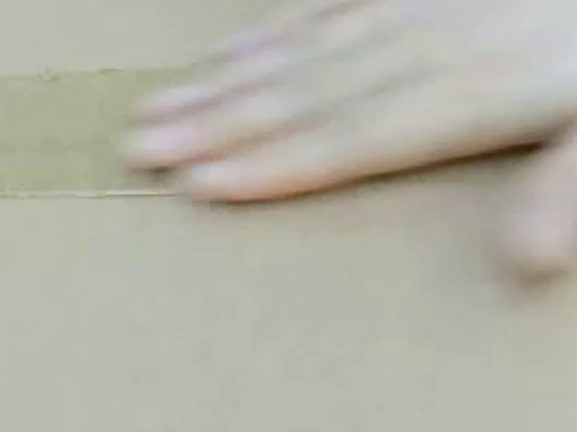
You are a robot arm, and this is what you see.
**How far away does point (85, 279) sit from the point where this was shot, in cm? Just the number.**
17.8

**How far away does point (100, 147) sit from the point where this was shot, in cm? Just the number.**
20.0

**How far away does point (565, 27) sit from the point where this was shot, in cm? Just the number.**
19.3

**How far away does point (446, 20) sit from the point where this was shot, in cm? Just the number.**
20.4

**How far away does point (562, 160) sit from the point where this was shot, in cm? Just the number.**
18.3

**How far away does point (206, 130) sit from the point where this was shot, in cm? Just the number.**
19.7

